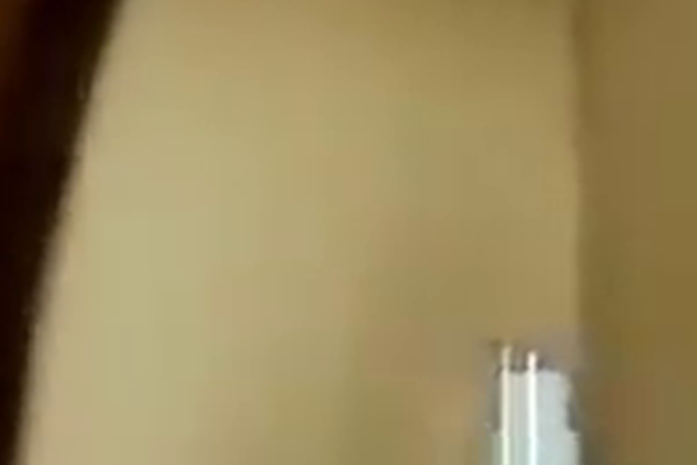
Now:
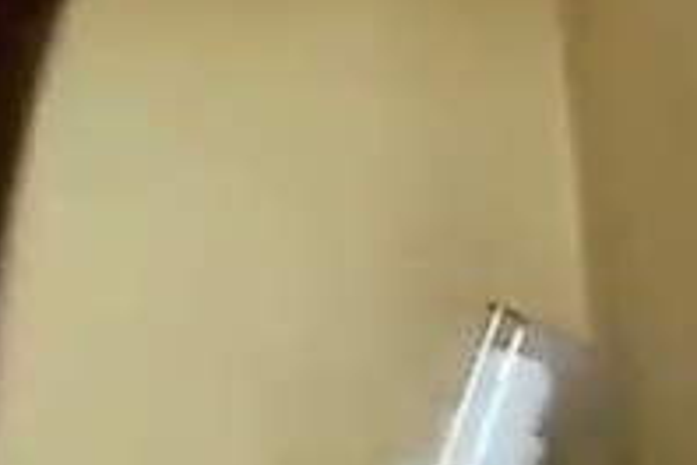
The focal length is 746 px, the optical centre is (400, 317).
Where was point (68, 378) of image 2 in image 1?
[117, 350]
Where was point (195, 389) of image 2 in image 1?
[234, 368]
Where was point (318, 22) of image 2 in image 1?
[357, 47]
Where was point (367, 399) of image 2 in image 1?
[385, 388]
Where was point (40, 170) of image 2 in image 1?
[97, 157]
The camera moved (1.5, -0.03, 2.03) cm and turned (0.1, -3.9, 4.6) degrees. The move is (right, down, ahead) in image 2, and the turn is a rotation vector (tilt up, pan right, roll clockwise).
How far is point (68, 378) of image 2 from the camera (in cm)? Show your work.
Match in image 1: (117, 350)
Lens distortion: too large to triangulate
Depth by eye ≈ 13.3 cm
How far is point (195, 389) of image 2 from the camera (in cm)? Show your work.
Match in image 1: (234, 368)
Lens distortion: small
Corrected for the turn = (234, 368) rotated by (-0.1, 3.9, -4.6) degrees = (291, 380)
Shift in x = 291 − 195 = 96 px
Pixels from centre = 291 − 400 = -109 px
Depth = (focal length × move right − pixels from centre × move ahead) / shift = (746 × 1.5 − (-109) × 2.03) / 96 = (1119 − (-221.27)) / 96 = 1340.27 / 96 = 14.0 cm
